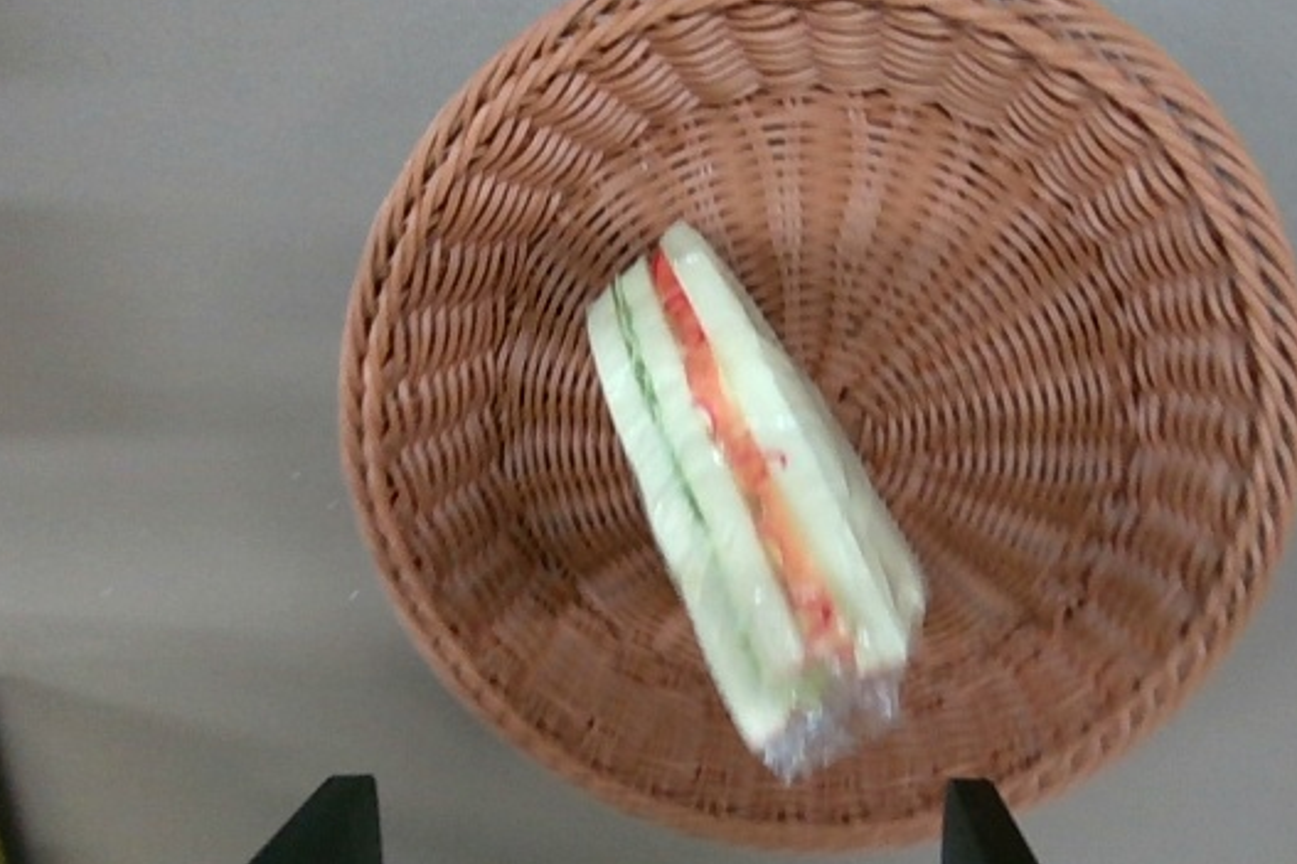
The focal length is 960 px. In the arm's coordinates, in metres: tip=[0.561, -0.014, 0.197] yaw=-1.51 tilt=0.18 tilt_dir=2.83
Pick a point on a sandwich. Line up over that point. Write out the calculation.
Sandwich: pixel (746, 510)
Going straight down, the gripper lands at: (714, 570)
Offset right in the image ≈ 0.009 m
Offset up in the image ≈ 0.014 m
Image right, in the arm's axes = (cos(yaw), sin(yaw)) = (cos(-1.51), sin(-1.51)) = (0.061, -0.998)
Image up, in the arm's axes = (-sin(yaw), cos(yaw)) = (0.998, 0.061)
Move = offset right × image right + offset up × image up = 0.009 × (0.061, -0.998) + 0.014 × (0.998, 0.061) = (0.015, -0.008) m
Goal = tip + move = (0.561, -0.014) + (0.015, -0.008) = (0.576, -0.022) m
Distance to move = √(0.015² + (-0.008)²) = 0.017 m
Lined up already (within 0.02 m)? 0.017 < 0.02, so yes
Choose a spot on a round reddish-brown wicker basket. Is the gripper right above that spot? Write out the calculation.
Round reddish-brown wicker basket: pixel (1054, 178)
Going straight down, the gripper lands at: (714, 570)
Offset right in the image ≈ 0.100 m
Offset up in the image ≈ 0.095 m
Image right, in the arm's axes = (cos(yaw), sin(yaw)) = (cos(-1.51), sin(-1.51)) = (0.061, -0.998)
Image up, in the arm's axes = (-sin(yaw), cos(yaw)) = (0.998, 0.061)
Move = offset right × image right + offset up × image up = 0.100 × (0.061, -0.998) + 0.095 × (0.998, 0.061) = (0.101, -0.094) m
Goal = tip + move = (0.561, -0.014) + (0.101, -0.094) = (0.662, -0.108) m
Distance to move = √(0.101² + (-0.094)²) = 0.138 m
Lined up (within 0.02 m)? 0.138 ≥ 0.02, so no
